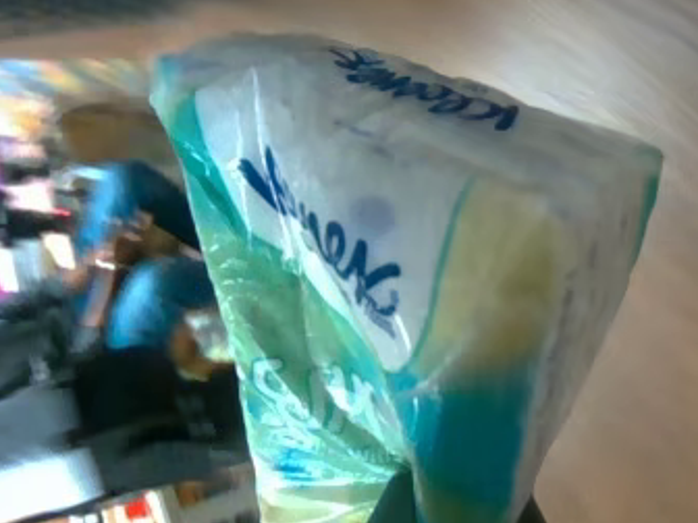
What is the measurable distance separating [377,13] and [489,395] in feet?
1.094

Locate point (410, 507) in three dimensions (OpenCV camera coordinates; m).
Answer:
(0.008, 0.030, 0.081)

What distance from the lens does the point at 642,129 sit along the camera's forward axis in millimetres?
214

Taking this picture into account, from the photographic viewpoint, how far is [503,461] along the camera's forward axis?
6.9 cm

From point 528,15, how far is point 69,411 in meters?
0.343

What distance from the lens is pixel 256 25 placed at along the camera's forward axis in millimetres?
544

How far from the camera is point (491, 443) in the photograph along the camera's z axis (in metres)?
0.068

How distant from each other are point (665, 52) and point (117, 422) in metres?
0.366

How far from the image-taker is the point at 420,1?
1.068 feet

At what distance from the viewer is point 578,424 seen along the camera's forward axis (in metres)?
0.269

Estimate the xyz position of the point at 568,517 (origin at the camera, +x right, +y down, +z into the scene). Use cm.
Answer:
(9.7, 11.4, 28.7)

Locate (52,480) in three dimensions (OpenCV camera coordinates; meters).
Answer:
(-0.169, 0.127, 0.420)

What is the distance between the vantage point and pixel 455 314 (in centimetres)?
6.9

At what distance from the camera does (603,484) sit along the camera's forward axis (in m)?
0.262

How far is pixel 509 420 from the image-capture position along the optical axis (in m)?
0.068

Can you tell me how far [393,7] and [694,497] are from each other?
0.881 ft
